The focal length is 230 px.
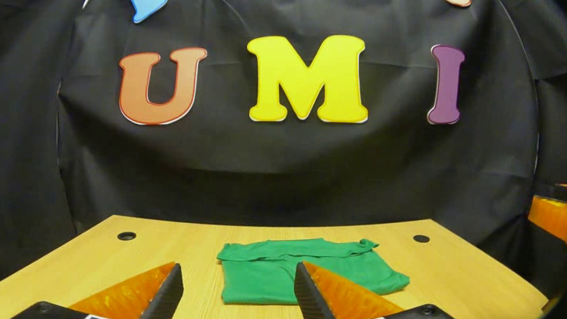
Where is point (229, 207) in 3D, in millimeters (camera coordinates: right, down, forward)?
(-164, 167, 674)

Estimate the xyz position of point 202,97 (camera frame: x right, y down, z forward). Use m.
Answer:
(-0.232, -0.210, 0.622)

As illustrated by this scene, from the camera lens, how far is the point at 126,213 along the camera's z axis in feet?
2.11

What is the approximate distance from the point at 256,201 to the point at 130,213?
449 millimetres

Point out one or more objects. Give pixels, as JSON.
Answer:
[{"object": "green shirt", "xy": [287, 270]}]

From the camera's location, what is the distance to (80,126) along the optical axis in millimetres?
586

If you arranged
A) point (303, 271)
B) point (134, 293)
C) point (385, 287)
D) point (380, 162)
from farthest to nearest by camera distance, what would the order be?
point (380, 162) > point (385, 287) > point (303, 271) > point (134, 293)

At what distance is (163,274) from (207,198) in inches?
23.05

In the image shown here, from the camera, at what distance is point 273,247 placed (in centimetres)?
52.0

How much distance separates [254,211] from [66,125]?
797 mm

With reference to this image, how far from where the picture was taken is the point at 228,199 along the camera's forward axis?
0.67 metres

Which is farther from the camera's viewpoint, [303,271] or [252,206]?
[252,206]

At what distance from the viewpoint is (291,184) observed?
2.223ft

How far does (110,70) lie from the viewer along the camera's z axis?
57.1cm

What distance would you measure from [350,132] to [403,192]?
12.08 inches

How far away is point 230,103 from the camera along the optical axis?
0.63m

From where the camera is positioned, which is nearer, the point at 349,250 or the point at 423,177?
the point at 349,250

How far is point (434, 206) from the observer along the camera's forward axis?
71.3cm
